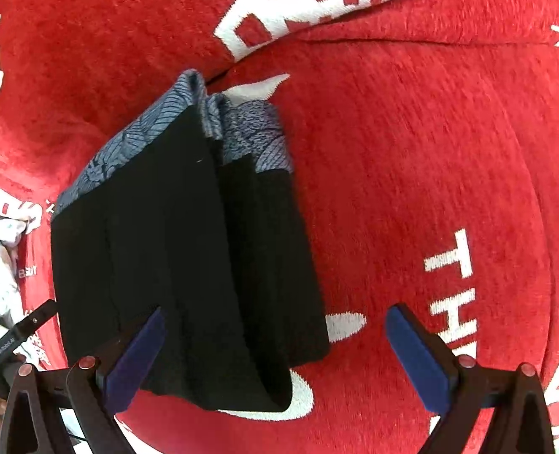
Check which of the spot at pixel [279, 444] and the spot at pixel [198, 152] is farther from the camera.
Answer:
Measured from the camera, the farther of the spot at pixel [279, 444] and the spot at pixel [198, 152] is the spot at pixel [279, 444].
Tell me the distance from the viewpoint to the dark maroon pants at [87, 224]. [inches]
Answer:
I'd need a view that shows the dark maroon pants, and this one doesn't.
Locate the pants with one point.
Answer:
[182, 248]
